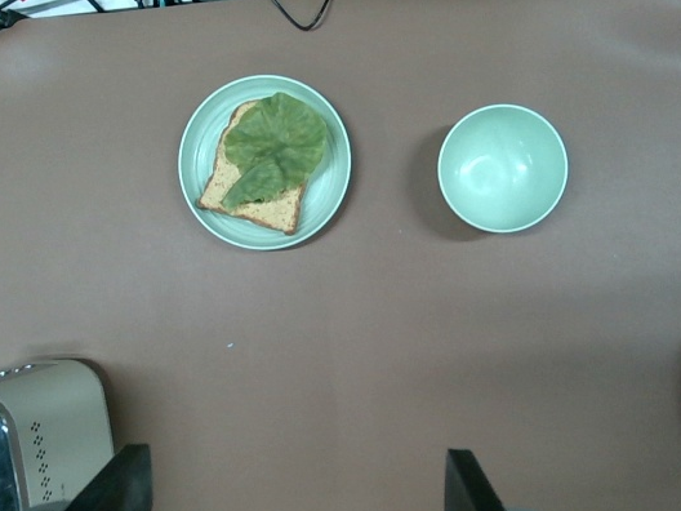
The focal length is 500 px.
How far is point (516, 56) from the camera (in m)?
0.573
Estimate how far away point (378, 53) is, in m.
0.583
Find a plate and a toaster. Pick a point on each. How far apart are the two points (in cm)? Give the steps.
Plate: pixel (328, 187), depth ≈ 58.0 cm
Toaster: pixel (12, 439), depth ≈ 43.8 cm
Difference in the image plane ≈ 37.5 cm
Depth difference = 58.0 − 43.8 = 14.2 cm
Distance = √(difference in the image plane² + depth difference²) = √(37.5² + 14.2²) = 40.1 cm
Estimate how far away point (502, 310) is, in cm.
57.9
